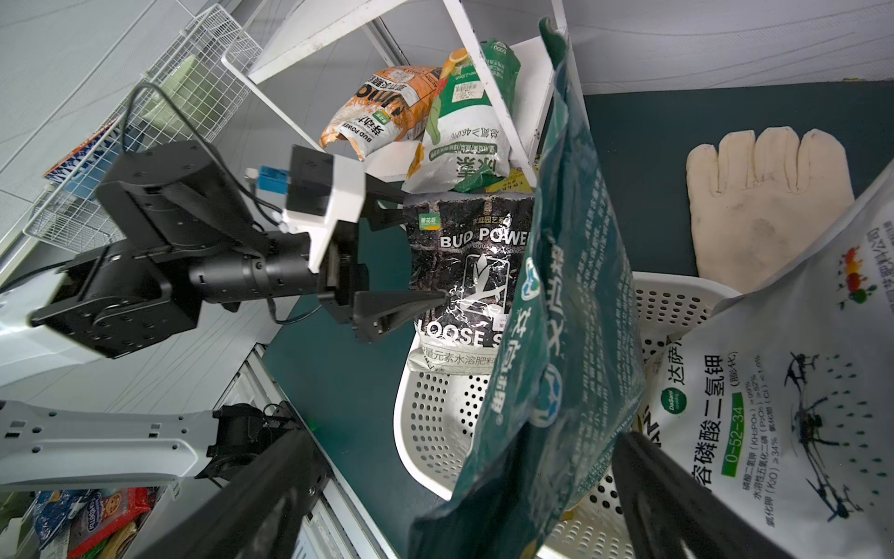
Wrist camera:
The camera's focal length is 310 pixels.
Is the arm lined up on the black fertilizer bag at pixel (471, 270), give or take 2 centimetres? True or false?
=> False
Tell me which way, left or right, the TCP should go for the white bag at pixel (799, 411). Reply in plain English.
=> Right, as far as I can tell.
How far in the gripper's pointing direction does the white bag at pixel (799, 411) lie beyond the fingertips? Report lengths in cm. Reply in plain English.
=> 5.6 centimetres along the approach axis.
